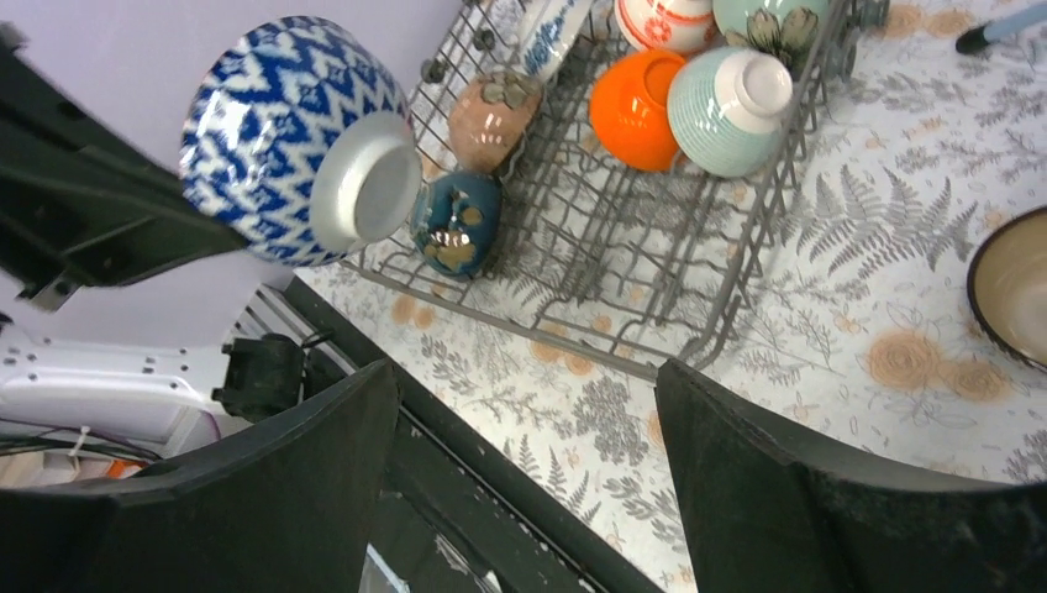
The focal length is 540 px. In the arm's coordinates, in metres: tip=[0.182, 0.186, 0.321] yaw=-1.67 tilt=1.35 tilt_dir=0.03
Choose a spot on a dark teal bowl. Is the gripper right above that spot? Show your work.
Dark teal bowl: at (454, 224)
Where the gripper would land: (745, 483)
Offset right in the picture ≈ -0.213 m
Offset up in the picture ≈ 0.246 m
Picture right, in the arm's axes = (cos(yaw), sin(yaw)) = (cos(-1.67), sin(-1.67)) = (-0.099, -0.995)
Picture up, in the arm's axes = (-sin(yaw), cos(yaw)) = (0.995, -0.099)
Move = offset right * picture right + offset up * picture up = -0.213 * (-0.099, -0.995) + 0.246 * (0.995, -0.099) = (0.266, 0.188) m
New position = tip + move = (0.182, 0.186) + (0.266, 0.188) = (0.448, 0.374) m
Length of the move = sqrt(0.266^2 + 0.188^2) = 0.326 m
Lined up (within 0.02 m)? 0.326 >= 0.02, so no
